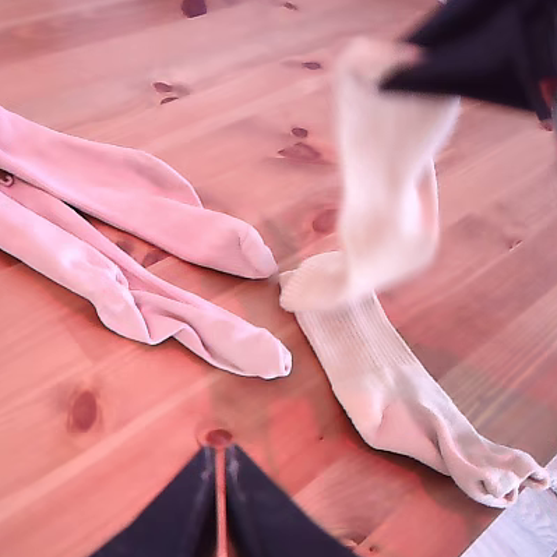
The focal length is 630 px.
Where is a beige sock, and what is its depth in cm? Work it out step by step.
Location: (395, 405)
Endpoints: (315, 311), (504, 506)
Size in pixels = sqrt((504 - 315)^2 + (506 - 311)^2) = 272 px
Actual size: about 17.0 cm
Depth = focal length * actual size / size in pixels = 630 * 17.0 / 272 = 39.4 cm
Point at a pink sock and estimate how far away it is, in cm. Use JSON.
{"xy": [138, 306], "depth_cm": 41.6}
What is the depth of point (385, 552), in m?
0.374
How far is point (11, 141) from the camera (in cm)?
47.6
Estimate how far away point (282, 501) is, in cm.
10.4
